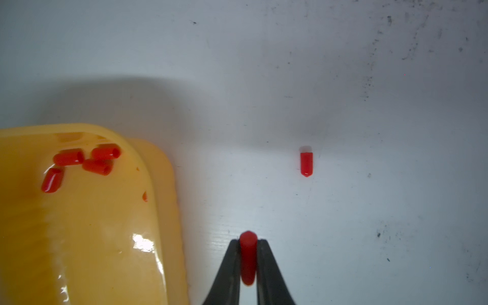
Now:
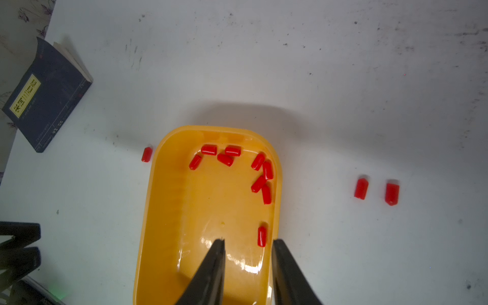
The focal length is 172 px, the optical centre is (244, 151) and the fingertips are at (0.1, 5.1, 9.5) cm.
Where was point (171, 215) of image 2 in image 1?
[37, 262]
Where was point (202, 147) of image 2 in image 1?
[56, 156]
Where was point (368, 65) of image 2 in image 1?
[265, 5]
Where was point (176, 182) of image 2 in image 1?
[28, 216]
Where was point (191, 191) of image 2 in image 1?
[58, 222]
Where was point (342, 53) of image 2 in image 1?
out of view
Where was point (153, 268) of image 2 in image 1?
out of view
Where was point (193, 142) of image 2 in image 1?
[40, 151]
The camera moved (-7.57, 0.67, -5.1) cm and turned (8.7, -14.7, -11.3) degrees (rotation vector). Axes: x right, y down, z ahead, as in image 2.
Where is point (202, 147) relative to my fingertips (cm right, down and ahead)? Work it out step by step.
Match in image 1: (56, 156)
Lens distortion: small
Corrected for the turn = (56, 156) rotated by (-8.7, 14.7, 11.3) degrees = (132, 153)
Parallax in x = 132 − 202 = -70 px
Pixels from centre = 132 − 244 = -112 px
Depth = (focal length × move right − pixels from centre × move ahead) / parallax = (172 × (-7.57) − (-112) × (-5.1)) / (-70) = (-1302.04 − 571.2) / (-70) = -1873.24 / (-70) = 26.8 cm
Right of the camera = (x − centre x) × depth / focal length = (202 − 244) × 26.8 / 172 = -6.5 cm
Down from the camera = (y − centre y) × depth / focal length = (147 − 151) × 26.8 / 172 = -0.6 cm
From the fingertips = (right, down, depth) − fingertips = (-6.5, -0.6, 26.8) − (0.1, 5.1, 9.5) = (-6.6, -5.7, 17.3) cm
Between the fingers? no
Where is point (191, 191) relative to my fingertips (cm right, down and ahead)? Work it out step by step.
Match in image 1: (58, 222)
Lens distortion: small
Corrected for the turn = (58, 222) rotated by (-8.7, 14.7, 11.3) degrees = (118, 207)
Parallax in x = 118 − 191 = -73 px
Pixels from centre = 118 − 244 = -126 px
Depth = (focal length × move right − pixels from centre × move ahead) / parallax = (172 × (-7.57) − (-126) × (-5.1)) / (-73) = (-1302.04 − 642.6) / (-73) = -1944.64 / (-73) = 26.6 cm
Right of the camera ≈ -8.2 cm
Down from the camera ≈ 5.7 cm
From the fingertips = (right, down, depth) − fingertips = (-8.2, 5.7, 26.6) − (0.1, 5.1, 9.5) = (-8.3, 0.6, 17.1) cm
Between the fingers? no
